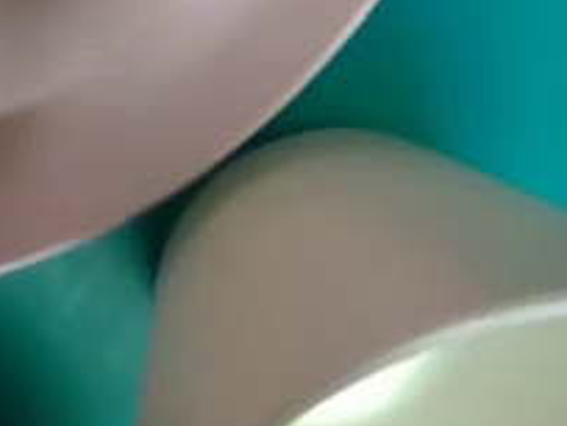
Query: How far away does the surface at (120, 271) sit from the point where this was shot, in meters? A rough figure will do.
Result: 0.16 meters or so.
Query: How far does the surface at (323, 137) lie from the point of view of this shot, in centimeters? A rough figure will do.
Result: Estimated at 15 centimeters.
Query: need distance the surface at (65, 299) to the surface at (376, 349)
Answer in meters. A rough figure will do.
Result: I get 0.09 meters.
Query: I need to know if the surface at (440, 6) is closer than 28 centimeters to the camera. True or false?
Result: true
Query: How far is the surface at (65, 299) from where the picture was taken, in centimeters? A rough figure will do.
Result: Around 16 centimeters.
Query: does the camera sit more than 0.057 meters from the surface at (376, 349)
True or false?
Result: true
